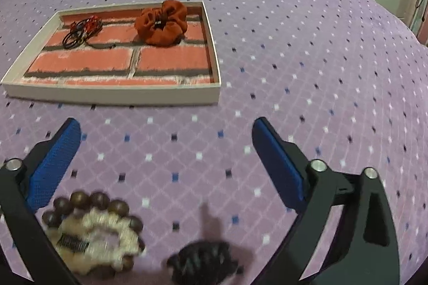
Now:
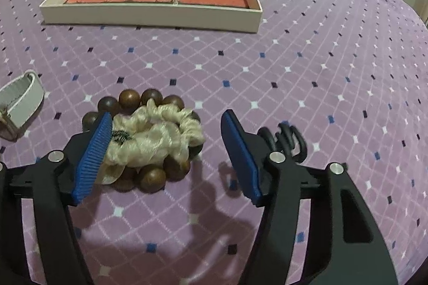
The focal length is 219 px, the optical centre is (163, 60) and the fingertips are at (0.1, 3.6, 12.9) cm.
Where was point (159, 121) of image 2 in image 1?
[102, 230]
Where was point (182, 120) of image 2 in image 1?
[121, 231]
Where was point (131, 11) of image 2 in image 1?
[83, 93]
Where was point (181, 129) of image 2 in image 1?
[119, 240]
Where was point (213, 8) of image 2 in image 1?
[166, 87]
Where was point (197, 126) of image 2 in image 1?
[134, 238]
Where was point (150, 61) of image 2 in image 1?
[102, 151]
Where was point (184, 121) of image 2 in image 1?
[122, 232]
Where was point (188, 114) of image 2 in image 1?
[126, 225]
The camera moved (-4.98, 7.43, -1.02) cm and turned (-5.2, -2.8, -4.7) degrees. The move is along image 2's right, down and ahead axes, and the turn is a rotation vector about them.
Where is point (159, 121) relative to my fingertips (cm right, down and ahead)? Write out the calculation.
In image 1: (102, 230)
Lens distortion: too large to triangulate
Estimated depth ≈ 15.2 cm
Right of the camera ≈ -0.2 cm
Down from the camera ≈ 4.4 cm
Offset = (right, down, depth) − fingertips = (-0.2, 4.4, 15.2) − (0.1, 3.6, 12.9) = (-0.3, 0.8, 2.3) cm
Would the fingertips close on that exact spot? no
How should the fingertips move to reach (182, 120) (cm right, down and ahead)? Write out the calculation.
In image 1: (121, 231)
Lens distortion: too large to triangulate
Estimated depth ≈ 14.7 cm
Right of the camera ≈ 1.3 cm
Down from the camera ≈ 4.2 cm
Offset = (right, down, depth) − fingertips = (1.3, 4.2, 14.7) − (0.1, 3.6, 12.9) = (1.2, 0.6, 1.8) cm
Would the fingertips close on that exact spot? no
